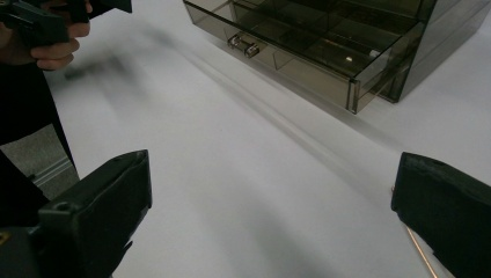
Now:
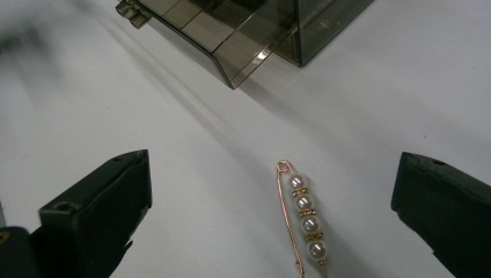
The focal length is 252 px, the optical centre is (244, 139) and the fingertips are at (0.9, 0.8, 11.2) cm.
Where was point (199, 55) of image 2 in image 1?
[326, 81]
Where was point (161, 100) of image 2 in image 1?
[256, 124]
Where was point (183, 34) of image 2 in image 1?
[316, 61]
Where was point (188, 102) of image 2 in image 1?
[284, 127]
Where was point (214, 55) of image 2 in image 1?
[355, 79]
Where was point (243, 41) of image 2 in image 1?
[370, 73]
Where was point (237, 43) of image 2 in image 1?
[367, 74]
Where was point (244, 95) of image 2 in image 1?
[343, 125]
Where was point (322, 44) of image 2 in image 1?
[412, 86]
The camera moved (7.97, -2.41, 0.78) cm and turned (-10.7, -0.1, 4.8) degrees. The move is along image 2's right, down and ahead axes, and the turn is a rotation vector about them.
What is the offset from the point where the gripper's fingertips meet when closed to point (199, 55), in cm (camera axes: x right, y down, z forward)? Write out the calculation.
Match in image 1: (326, 81)
Lens distortion: small
Corrected for the turn = (326, 81) rotated by (10.7, 0.1, -4.8) degrees = (324, 21)
Disparity in x = 324 − 199 = 125 px
Pixels from centre = 324 − 244 = 80 px
Depth = (focal length × move right − pixels from centre × move ahead) / disparity = (252 × 7.97 − 80 × 0.78) / 125 = (2008.44 − 62.4) / 125 = 1946.04 / 125 = 15.6 cm
Right of the camera = (x − centre x) × depth / focal length = (199 − 244) × 15.6 / 252 = -2.8 cm
Down from the camera = (y − centre y) × depth / focal length = (55 − 139) × 15.6 / 252 = -5.2 cm
Offset = (right, down, depth) − fingertips = (-2.8, -5.2, 15.6) − (0.9, 0.8, 11.2) = (-3.7, -6.0, 4.4) cm
Would the fingertips close on that exact spot? no
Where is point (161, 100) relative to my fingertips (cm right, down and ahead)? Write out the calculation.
Match in image 1: (256, 124)
Lens distortion: small
Corrected for the turn = (256, 124) rotated by (10.7, 0.1, -4.8) degrees = (253, 75)
Disparity in x = 253 − 161 = 92 px
Pixels from centre = 253 − 244 = 9 px
Depth = (focal length × move right − pixels from centre × move ahead) / disparity = (252 × 7.97 − 9 × 0.78) / 92 = (2008.44 − 7.02) / 92 = 2001.42 / 92 = 21.8 cm
Right of the camera = (x − centre x) × depth / focal length = (161 − 244) × 21.8 / 252 = -7.2 cm
Down from the camera = (y − centre y) × depth / focal length = (100 − 139) × 21.8 / 252 = -3.4 cm
Offset = (right, down, depth) − fingertips = (-7.2, -3.4, 21.8) − (0.9, 0.8, 11.2) = (-8.1, -4.2, 10.6) cm
Would the fingertips close on that exact spot? no
